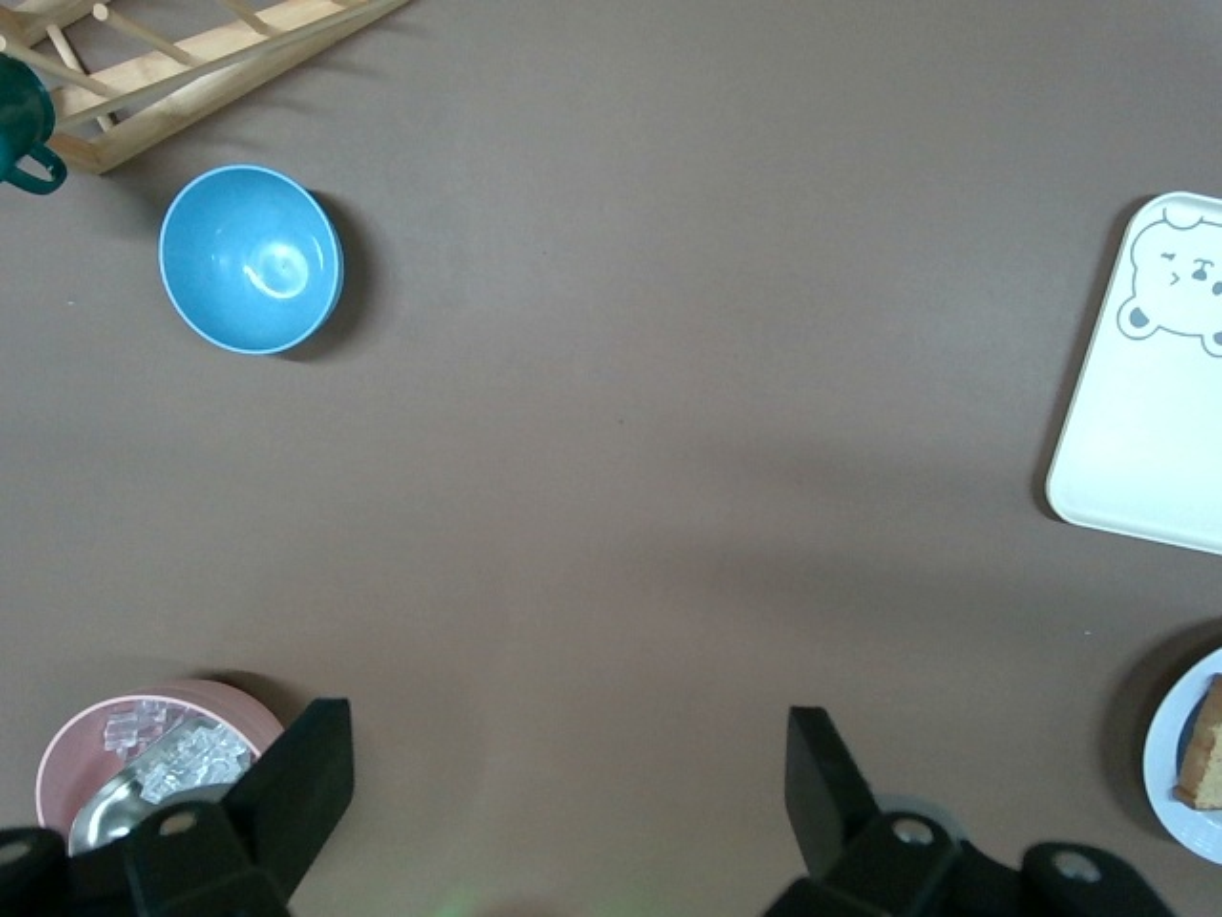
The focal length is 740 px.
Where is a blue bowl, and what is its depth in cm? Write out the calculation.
Position in the image: (252, 258)
Opposite edges: (176, 308), (322, 210)
Apparent size = sqrt((322 - 176)^2 + (308 - 210)^2) = 176 px
True size: about 13.1 cm
Depth = focal length * true size / apparent size = 740 * 13.1 / 176 = 55.1 cm
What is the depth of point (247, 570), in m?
0.637
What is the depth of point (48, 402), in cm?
61.4
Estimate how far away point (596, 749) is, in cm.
66.0
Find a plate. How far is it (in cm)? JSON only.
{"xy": [1186, 692], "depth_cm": 60.6}
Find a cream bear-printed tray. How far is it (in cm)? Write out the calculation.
Position in the image: (1135, 472)
Opposite edges: (1134, 216), (1134, 535)
Apparent size = 535 - 216 = 319 px
True size: about 25.6 cm
Depth = focal length * true size / apparent size = 740 * 25.6 / 319 = 59.4 cm
